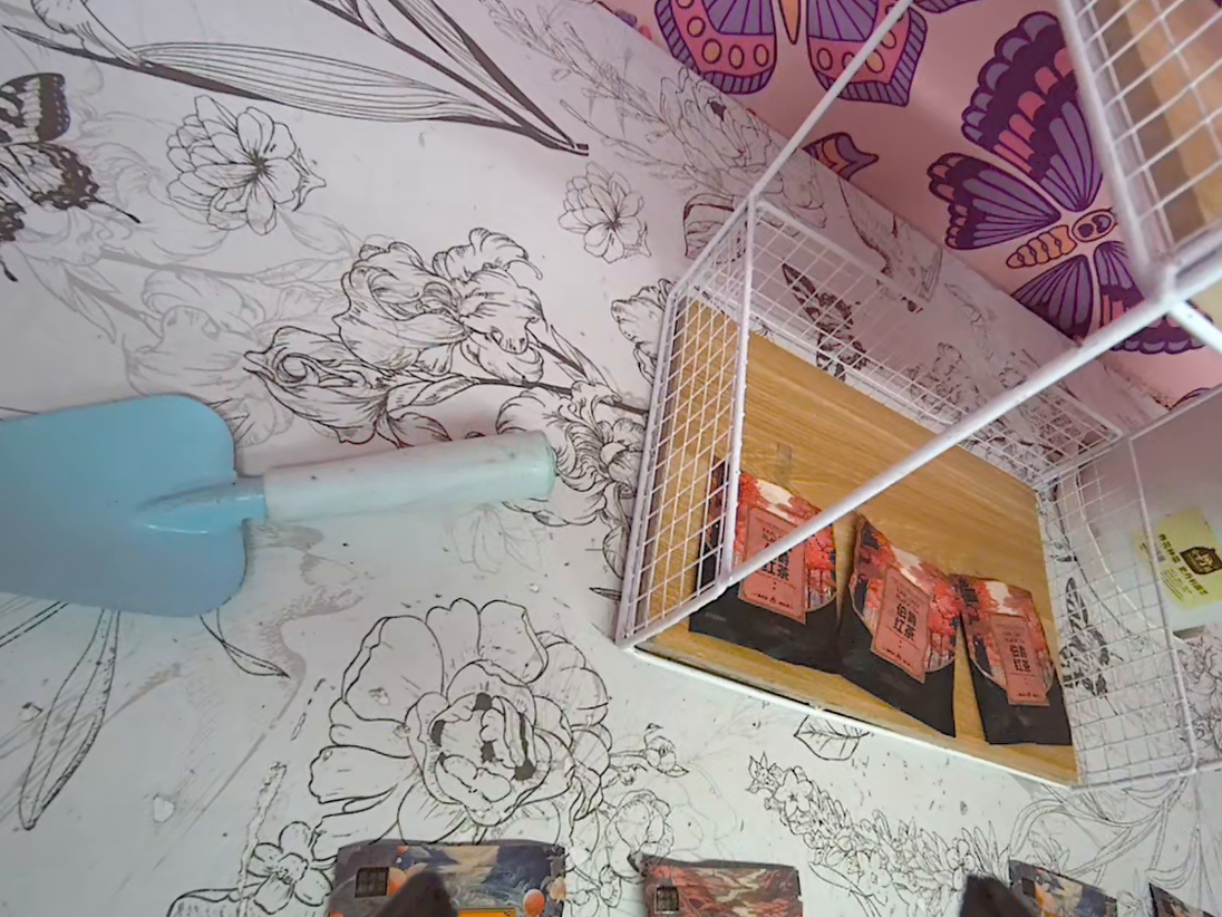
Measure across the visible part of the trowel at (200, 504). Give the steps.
Actual span ≈ 6.8 cm
Opposite edges: (189, 615), (211, 408)
Apparent span = √((211 − 189)² + (615 − 408)²) = 208 px
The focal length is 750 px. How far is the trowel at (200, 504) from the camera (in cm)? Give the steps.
Depth = focal length × actual span / apparent span = 750 × 6.8 / 208 = 24.5 cm
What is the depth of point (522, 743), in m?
0.284
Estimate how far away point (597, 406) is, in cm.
36.4
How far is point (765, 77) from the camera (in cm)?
53.9
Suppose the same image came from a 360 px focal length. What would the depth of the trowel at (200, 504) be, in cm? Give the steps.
Depth = focal length × actual span / apparent span = 360 × 6.8 / 208 = 11.8 cm
